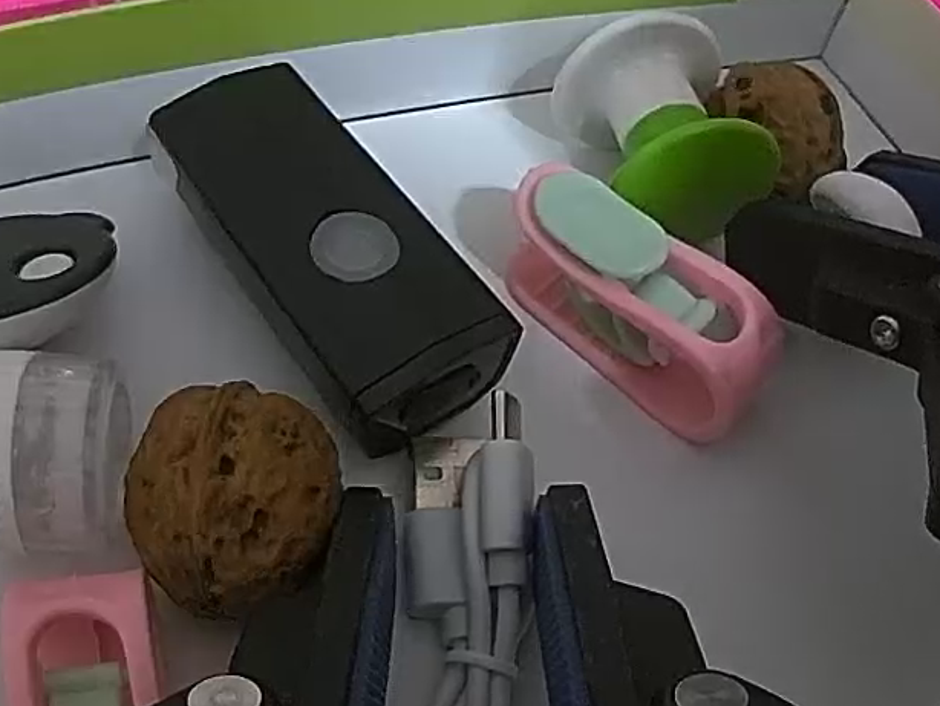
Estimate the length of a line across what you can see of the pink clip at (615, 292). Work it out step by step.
True span ≈ 4.5 cm
Edges: (518, 228), (759, 388)
Apparent span = √((759 − 518)² + (388 − 228)²) = 289 px
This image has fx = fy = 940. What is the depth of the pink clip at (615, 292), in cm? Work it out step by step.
Depth = focal length × true span / apparent span = 940 × 4.5 / 289 = 14.6 cm
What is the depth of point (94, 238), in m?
0.135
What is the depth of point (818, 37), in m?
0.212
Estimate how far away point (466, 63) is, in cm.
17.9
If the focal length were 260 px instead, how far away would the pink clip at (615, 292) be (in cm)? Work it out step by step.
Depth = focal length × true span / apparent span = 260 × 4.5 / 289 = 4.0 cm
